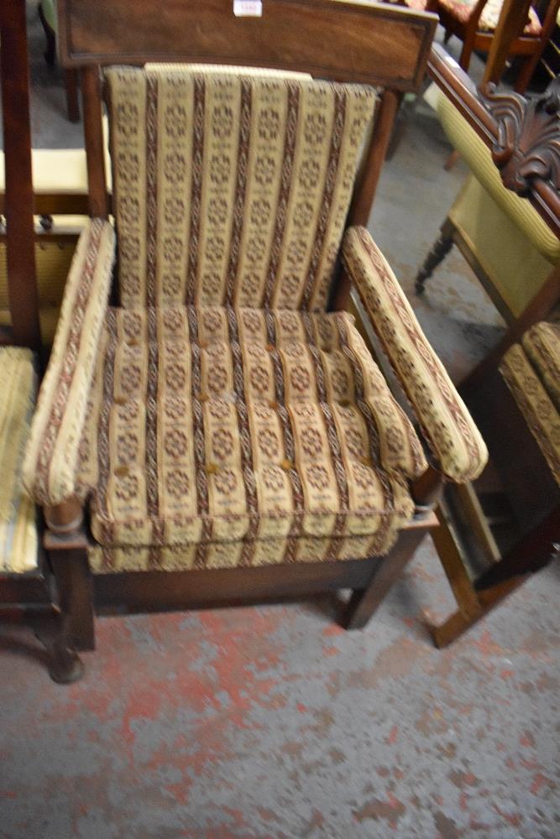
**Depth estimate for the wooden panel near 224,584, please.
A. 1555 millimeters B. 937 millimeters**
A. 1555 millimeters

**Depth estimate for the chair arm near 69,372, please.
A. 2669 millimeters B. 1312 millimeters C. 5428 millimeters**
B. 1312 millimeters

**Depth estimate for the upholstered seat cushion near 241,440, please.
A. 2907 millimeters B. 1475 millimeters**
B. 1475 millimeters

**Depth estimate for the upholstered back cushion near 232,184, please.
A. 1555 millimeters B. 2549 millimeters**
A. 1555 millimeters

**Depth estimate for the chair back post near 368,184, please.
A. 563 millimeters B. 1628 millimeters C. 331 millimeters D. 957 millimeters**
B. 1628 millimeters

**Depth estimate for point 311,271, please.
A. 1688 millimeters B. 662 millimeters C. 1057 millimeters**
A. 1688 millimeters

